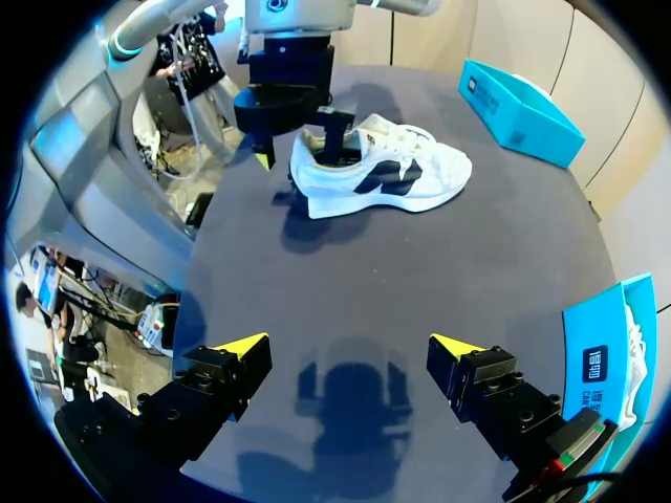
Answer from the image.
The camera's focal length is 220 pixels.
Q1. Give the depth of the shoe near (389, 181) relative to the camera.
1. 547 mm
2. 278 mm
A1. 2.

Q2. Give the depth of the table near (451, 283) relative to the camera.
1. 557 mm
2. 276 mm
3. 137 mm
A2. 2.

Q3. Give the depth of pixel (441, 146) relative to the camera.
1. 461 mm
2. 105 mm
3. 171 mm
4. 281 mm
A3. 4.

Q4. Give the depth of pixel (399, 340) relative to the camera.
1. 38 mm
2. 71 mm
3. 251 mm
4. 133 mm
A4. 3.

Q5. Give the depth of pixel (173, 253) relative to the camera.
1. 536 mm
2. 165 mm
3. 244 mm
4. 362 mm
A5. 1.

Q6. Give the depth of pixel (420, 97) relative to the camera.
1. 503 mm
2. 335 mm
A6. 1.

